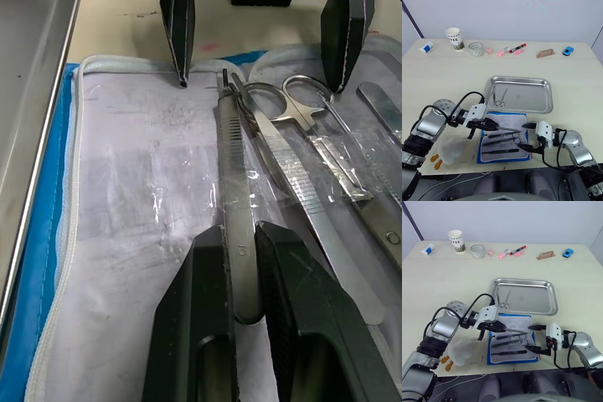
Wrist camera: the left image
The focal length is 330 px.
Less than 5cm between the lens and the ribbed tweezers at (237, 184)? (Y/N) N.
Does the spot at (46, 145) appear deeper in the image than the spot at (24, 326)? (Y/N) Y.
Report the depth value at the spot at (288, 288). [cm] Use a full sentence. Looking through the camera, the spot at (288, 288) is about 6.5cm away.
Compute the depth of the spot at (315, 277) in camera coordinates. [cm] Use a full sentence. The distance from the camera to the spot at (315, 277) comes out to 6.8cm.
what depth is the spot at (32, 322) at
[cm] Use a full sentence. The spot at (32, 322) has a depth from the camera of 10.4cm.
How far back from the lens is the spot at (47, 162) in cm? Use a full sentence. The camera is separated from the spot at (47, 162) by 13.7cm.
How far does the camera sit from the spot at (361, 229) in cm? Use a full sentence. The spot at (361, 229) appears at a camera distance of 11.9cm.
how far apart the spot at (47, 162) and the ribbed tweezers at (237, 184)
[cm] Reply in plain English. Straight-line distance, the spot at (47, 162) to the ribbed tweezers at (237, 184): 7.9cm.
